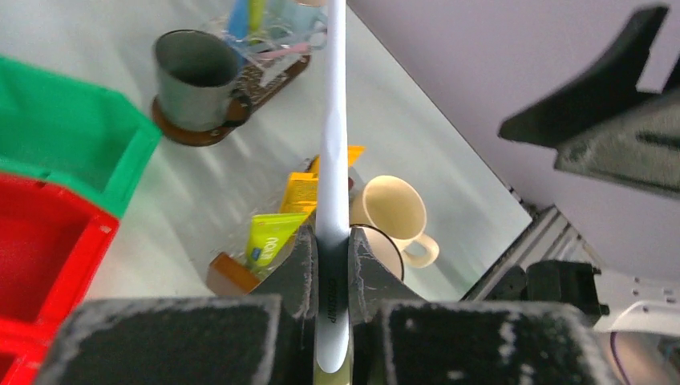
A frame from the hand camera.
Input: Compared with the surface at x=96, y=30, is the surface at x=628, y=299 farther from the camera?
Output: Nope.
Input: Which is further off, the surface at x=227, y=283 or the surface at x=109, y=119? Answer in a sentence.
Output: Between the surface at x=109, y=119 and the surface at x=227, y=283, the one that lies farther from the camera is the surface at x=109, y=119.
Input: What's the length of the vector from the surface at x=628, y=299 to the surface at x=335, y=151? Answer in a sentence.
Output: A straight line from the surface at x=628, y=299 to the surface at x=335, y=151 would be 430 mm long.
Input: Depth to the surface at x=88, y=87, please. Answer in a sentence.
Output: The surface at x=88, y=87 lies at roughly 356 mm from the camera.
